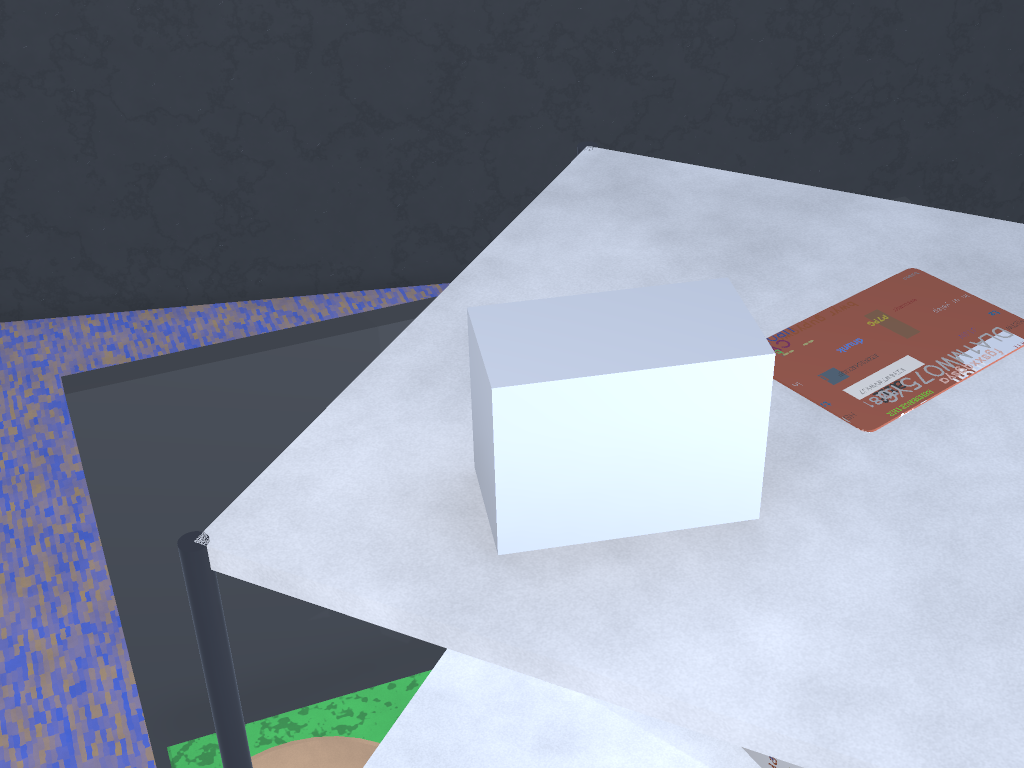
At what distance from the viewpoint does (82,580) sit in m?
2.375

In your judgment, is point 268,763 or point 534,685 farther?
point 268,763

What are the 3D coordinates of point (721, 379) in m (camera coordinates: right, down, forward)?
(0.052, -0.001, 0.349)

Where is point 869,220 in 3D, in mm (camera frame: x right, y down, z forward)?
(130, -60, 514)

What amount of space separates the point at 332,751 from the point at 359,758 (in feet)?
0.056

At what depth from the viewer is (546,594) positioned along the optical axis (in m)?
0.355

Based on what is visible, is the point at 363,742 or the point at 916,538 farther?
the point at 363,742

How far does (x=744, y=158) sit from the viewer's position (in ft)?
10.138

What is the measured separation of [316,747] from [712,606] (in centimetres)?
56.4

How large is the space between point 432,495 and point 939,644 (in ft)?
0.453

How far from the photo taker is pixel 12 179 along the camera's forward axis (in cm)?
288.9

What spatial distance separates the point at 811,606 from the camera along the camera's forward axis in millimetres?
349

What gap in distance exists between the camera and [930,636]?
0.340 meters

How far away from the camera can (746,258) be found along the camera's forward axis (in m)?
0.493

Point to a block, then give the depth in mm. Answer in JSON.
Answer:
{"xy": [618, 413], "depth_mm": 349}

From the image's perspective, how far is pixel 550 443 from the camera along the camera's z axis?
0.350m

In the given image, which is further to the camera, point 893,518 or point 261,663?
point 261,663

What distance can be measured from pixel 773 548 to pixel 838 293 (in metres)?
0.135
